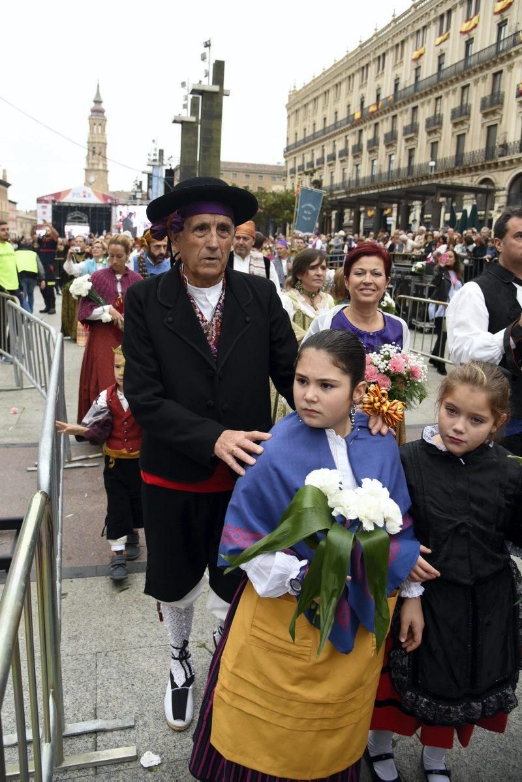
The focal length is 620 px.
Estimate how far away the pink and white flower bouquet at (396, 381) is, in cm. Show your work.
Opposite edges: (366, 355), (424, 399)
Real size ≈ 32.5 cm
Size in the image = √((424 - 366)² + (399 - 355)²) = 73 px
Depth = focal length × real size / size in the image = 620 × 32.5 / 73 = 276.0 cm
